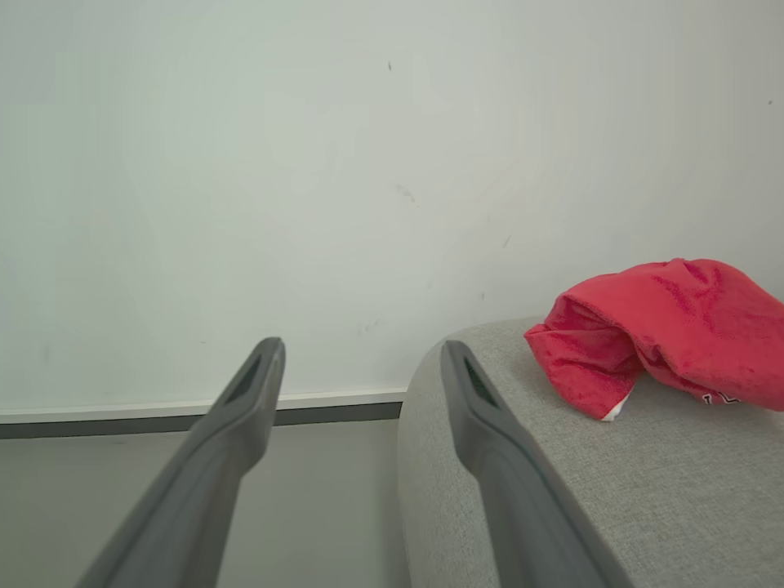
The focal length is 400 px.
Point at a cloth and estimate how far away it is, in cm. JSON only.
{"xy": [675, 319], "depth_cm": 24.8}
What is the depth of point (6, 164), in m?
0.538
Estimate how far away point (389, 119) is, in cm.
53.1
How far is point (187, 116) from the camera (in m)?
0.521
